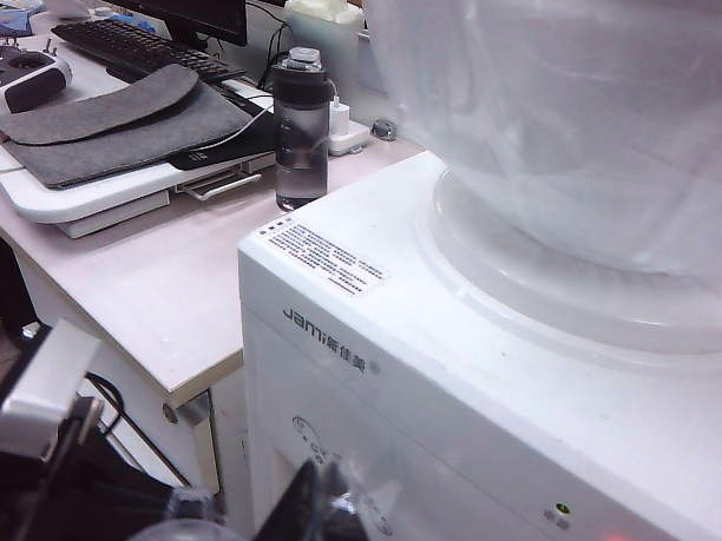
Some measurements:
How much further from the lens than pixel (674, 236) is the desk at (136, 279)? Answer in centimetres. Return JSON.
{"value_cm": 39.1}

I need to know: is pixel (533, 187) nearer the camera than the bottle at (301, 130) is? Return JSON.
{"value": true}

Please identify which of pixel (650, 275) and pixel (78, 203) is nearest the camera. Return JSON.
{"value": "pixel (650, 275)"}

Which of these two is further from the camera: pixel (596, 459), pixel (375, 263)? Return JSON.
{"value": "pixel (375, 263)"}

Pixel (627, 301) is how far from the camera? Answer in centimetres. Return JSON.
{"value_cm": 24.5}

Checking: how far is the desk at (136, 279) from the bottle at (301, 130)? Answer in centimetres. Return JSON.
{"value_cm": 26.1}

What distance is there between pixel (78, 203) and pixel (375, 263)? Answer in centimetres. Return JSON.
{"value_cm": 45.2}

